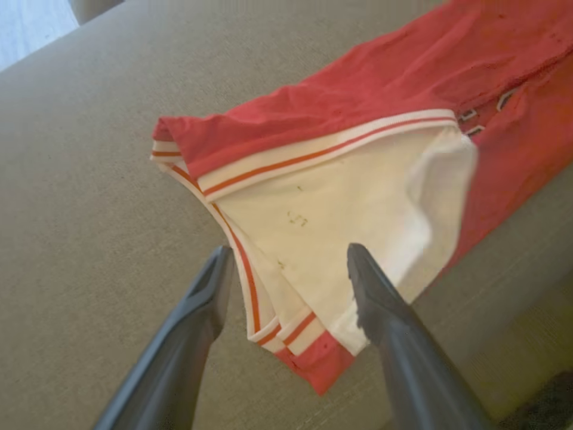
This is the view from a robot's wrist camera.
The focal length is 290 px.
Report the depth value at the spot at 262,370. Around 6.5 inches.
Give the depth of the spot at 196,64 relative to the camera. It's roughly 10.2 inches from the lens.
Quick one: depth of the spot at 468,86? It's 7.9 inches away.
